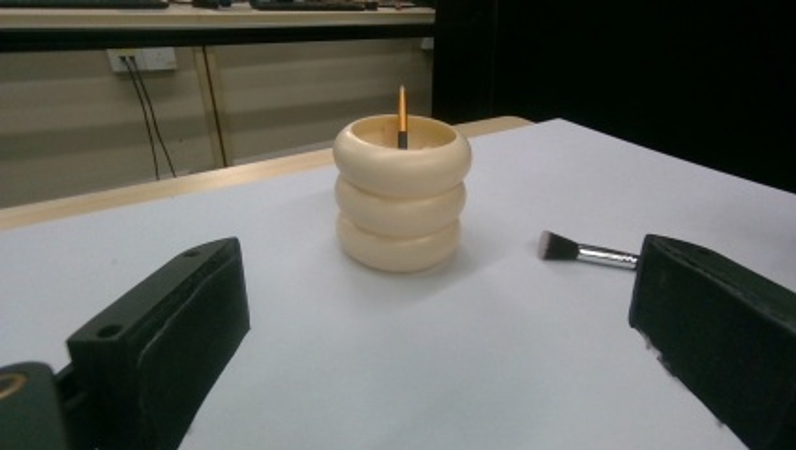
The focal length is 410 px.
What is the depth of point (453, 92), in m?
1.50
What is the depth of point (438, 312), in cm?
28.0
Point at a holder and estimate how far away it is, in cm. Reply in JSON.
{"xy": [402, 192], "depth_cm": 27.2}
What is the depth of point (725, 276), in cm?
6.5
